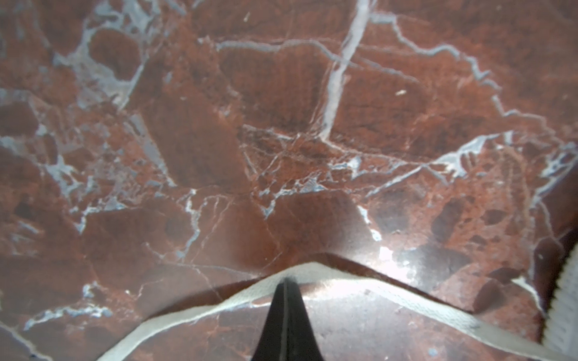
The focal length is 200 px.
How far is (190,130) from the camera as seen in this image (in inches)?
3.25

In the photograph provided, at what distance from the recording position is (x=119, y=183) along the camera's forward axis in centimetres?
9.0

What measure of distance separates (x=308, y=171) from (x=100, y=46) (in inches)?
3.60

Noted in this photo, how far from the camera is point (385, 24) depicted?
71mm

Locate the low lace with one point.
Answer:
[405, 302]

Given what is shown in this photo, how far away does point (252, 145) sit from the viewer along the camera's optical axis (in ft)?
0.272

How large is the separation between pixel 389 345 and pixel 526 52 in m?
0.127

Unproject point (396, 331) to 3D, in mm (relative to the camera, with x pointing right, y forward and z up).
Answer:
(54, 100, -70)

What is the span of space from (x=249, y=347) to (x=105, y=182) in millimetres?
103

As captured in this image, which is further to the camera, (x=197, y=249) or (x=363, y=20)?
(x=197, y=249)

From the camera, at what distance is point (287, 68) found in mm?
75

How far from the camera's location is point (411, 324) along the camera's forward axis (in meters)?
0.098

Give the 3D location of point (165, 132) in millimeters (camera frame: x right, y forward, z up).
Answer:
(-50, 83, 18)

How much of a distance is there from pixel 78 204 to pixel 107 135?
0.118ft

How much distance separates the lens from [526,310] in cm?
9.3

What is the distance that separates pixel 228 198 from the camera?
0.089m
